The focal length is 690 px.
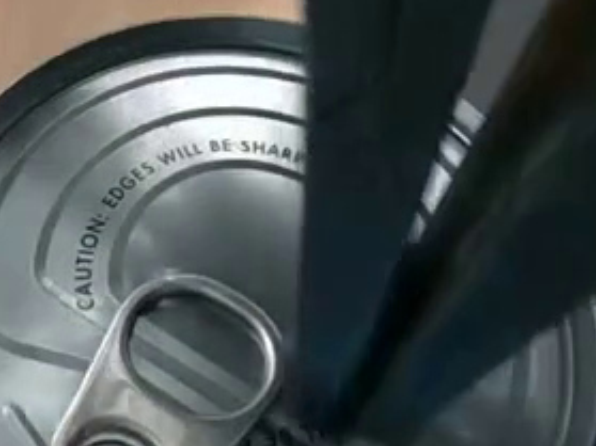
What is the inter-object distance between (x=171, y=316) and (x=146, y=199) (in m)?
0.015

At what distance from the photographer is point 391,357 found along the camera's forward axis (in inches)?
2.84

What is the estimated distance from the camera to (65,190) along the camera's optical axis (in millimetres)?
83

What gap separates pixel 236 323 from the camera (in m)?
0.081

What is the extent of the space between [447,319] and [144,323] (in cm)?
3.4

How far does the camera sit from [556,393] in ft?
0.279

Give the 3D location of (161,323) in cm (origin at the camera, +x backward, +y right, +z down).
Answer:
(-8.0, -1.6, 1.2)

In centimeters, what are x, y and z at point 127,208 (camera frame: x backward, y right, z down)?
(-8.4, -2.1, -0.2)

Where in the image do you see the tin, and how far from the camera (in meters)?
(253, 291), 0.083 meters

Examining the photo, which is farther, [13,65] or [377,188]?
[13,65]

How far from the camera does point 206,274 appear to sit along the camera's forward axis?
0.271ft

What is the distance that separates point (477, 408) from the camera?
8.4 cm

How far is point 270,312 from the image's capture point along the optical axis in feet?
0.270

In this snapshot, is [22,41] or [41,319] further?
[22,41]

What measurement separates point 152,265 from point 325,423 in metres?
0.027

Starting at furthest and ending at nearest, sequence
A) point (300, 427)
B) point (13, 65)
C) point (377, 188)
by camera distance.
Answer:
1. point (13, 65)
2. point (300, 427)
3. point (377, 188)

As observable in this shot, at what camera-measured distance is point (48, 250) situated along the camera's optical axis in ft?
0.266
